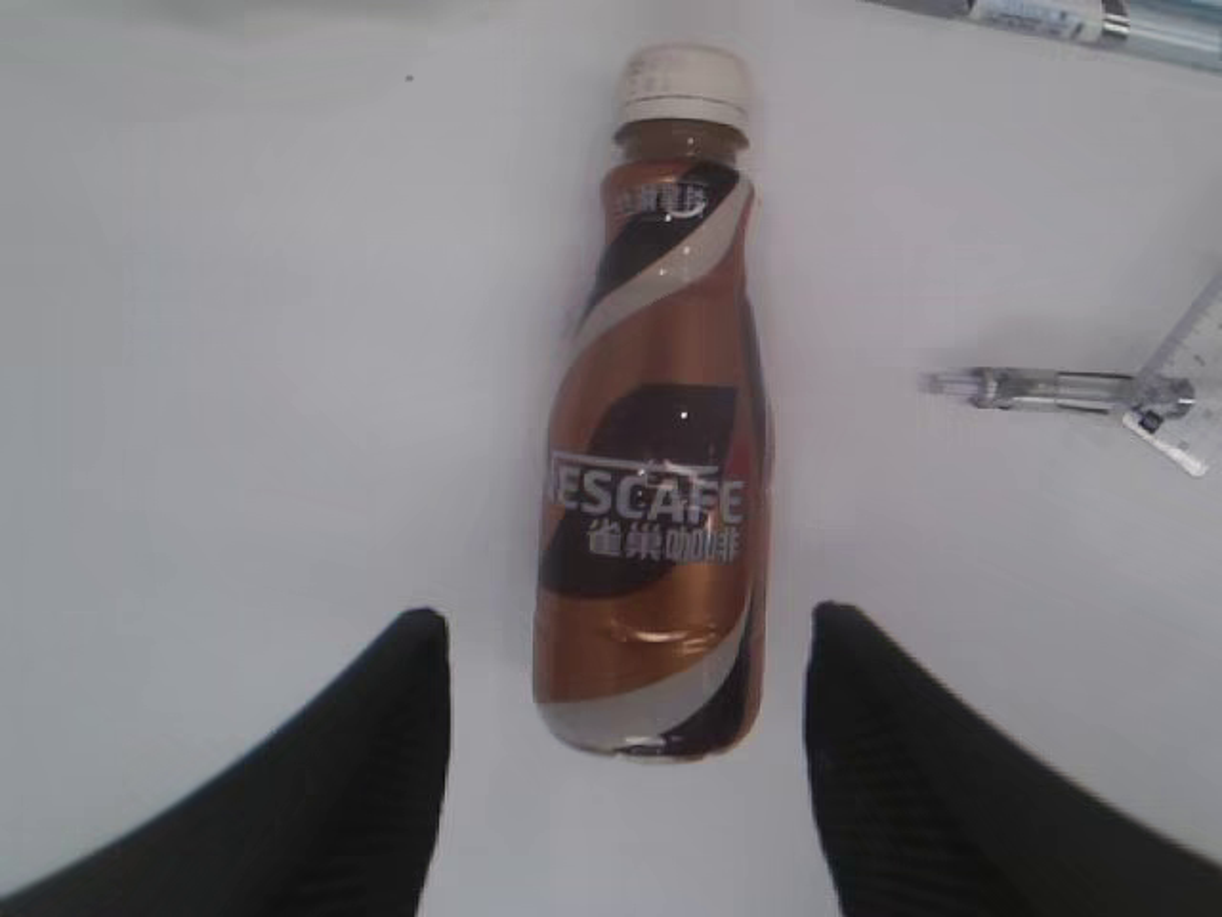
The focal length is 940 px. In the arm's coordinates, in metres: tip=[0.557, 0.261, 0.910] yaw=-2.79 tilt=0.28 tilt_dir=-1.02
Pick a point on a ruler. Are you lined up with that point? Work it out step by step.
Ruler: at (1190, 354)
Where the gripper would land: (647, 532)
Offset right in the picture ≈ 0.140 m
Offset up in the picture ≈ 0.040 m
Picture right, in the arm's axes = (cos(yaw), sin(yaw)) = (cos(-2.79), sin(-2.79)) = (-0.939, -0.344)
Picture up, in the arm's axes = (-sin(yaw), cos(yaw)) = (0.344, -0.939)
Move = offset right × picture right + offset up × picture up = 0.140 × (-0.939, -0.344) + 0.040 × (0.344, -0.939) = (-0.118, -0.086) m
New position = tip + move = (0.557, 0.261) + (-0.118, -0.086) = (0.439, 0.175) m
Length of the move = √((-0.118)² + (-0.086)²) = 0.146 m
Lined up (within 0.02 m)? 0.146 ≥ 0.02, so no
